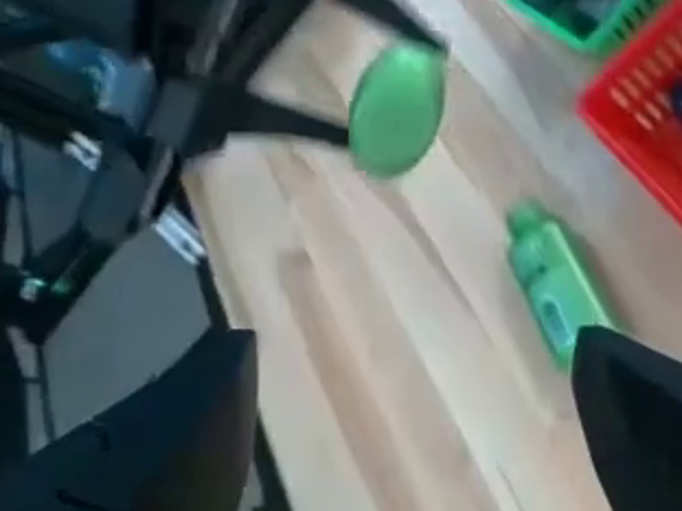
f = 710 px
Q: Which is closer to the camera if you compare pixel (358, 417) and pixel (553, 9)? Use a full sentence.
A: Of the two, pixel (358, 417) and pixel (553, 9), the one nearest the camera is pixel (553, 9).
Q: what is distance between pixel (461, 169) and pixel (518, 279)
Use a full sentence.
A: The distance from pixel (461, 169) to pixel (518, 279) is 4.0 inches.
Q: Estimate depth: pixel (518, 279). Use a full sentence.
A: From the lens, pixel (518, 279) is about 15.3 inches away.
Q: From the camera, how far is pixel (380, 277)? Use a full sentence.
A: Pixel (380, 277) appears at a camera distance of 19.1 inches.
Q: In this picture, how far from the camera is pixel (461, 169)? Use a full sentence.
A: The photo places pixel (461, 169) at a depth of 18.2 inches.
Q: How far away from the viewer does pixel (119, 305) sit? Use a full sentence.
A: The z-distance from the camera to pixel (119, 305) is 28.4 inches.
